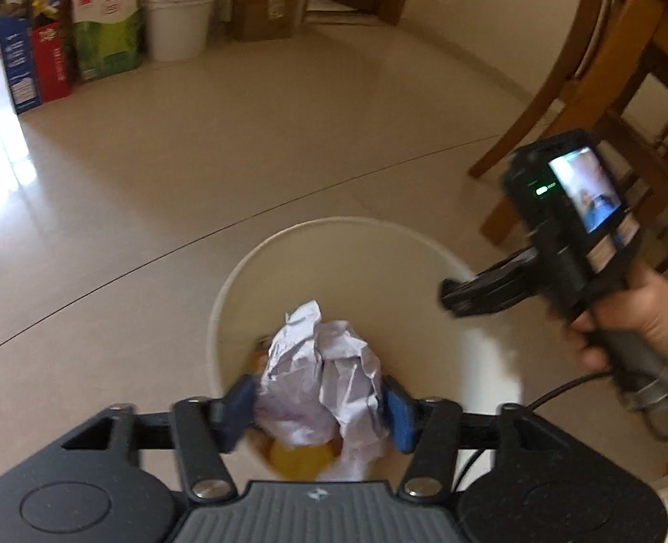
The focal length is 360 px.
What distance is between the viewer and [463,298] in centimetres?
23.2

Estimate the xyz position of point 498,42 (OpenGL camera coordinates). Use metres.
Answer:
(0.911, 1.276, -1.527)

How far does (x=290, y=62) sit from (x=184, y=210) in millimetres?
803

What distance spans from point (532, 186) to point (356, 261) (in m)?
0.19

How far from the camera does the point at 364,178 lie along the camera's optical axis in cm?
77.6

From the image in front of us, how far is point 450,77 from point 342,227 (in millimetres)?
1522

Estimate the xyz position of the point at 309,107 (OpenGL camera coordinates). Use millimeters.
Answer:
(-62, 453, -917)

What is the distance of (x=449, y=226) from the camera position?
75.2 centimetres

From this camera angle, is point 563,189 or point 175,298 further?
point 175,298

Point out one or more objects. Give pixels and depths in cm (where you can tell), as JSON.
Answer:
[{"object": "white bucket", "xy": [180, 22], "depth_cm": 87.6}, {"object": "white trash bin", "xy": [346, 222]}, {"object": "crumpled white paper ball", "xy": [322, 384]}]

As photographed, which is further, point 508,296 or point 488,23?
point 488,23

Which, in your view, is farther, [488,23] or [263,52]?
[488,23]

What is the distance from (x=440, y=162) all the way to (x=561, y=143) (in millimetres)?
780

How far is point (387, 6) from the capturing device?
5.619ft

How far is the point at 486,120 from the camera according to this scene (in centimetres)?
121.5

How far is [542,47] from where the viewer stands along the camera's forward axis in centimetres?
136.5

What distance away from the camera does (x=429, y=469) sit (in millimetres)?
65

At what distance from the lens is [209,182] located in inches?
26.01
